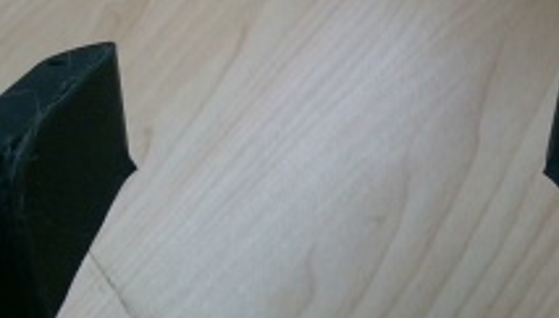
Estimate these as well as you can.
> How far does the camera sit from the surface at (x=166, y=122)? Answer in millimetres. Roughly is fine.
262 mm.
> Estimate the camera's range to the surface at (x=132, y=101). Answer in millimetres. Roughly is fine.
273 mm.
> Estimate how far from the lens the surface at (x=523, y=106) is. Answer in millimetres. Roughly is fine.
205 mm.
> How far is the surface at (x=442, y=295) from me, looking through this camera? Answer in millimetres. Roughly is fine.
199 mm.
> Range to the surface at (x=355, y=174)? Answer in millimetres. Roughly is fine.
222 mm.
